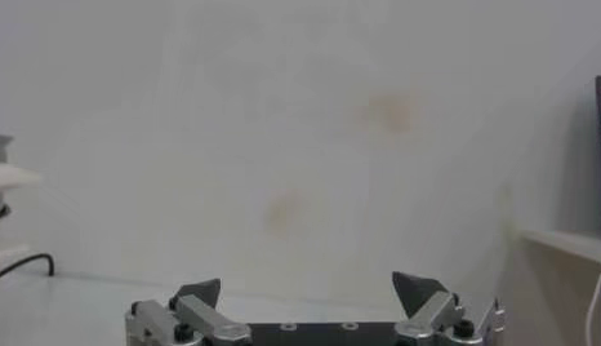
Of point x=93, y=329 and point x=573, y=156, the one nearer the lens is point x=93, y=329.
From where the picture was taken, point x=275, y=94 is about 685 millimeters away.
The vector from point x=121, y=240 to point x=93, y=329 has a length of 197 millimeters.
